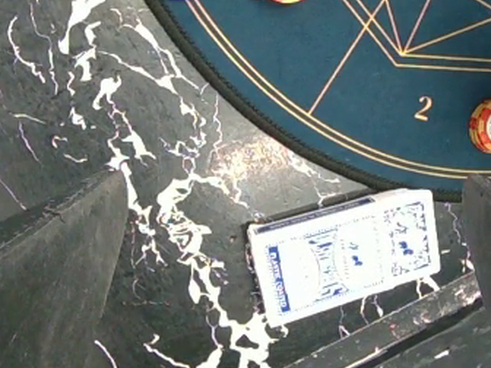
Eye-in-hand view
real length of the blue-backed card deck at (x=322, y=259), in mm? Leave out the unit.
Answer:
130
